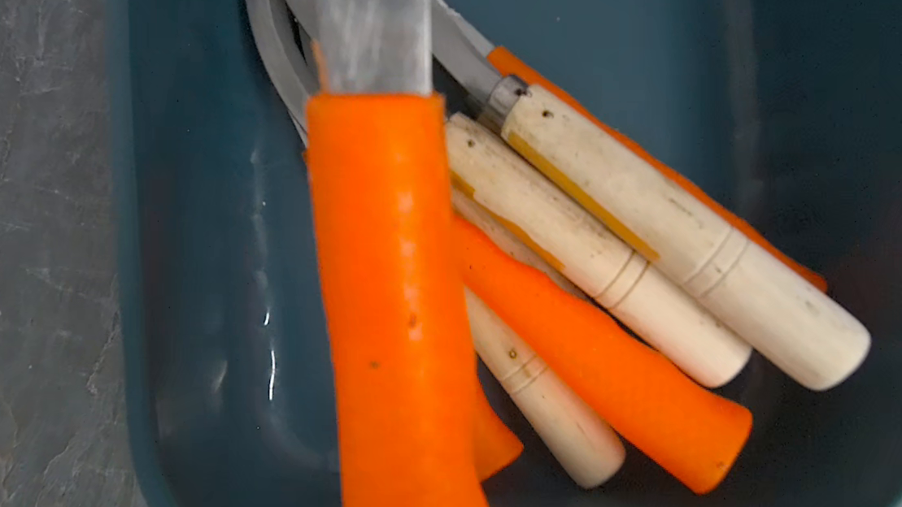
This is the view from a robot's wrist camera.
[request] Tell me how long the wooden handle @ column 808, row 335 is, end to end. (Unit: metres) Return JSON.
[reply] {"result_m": 0.127}
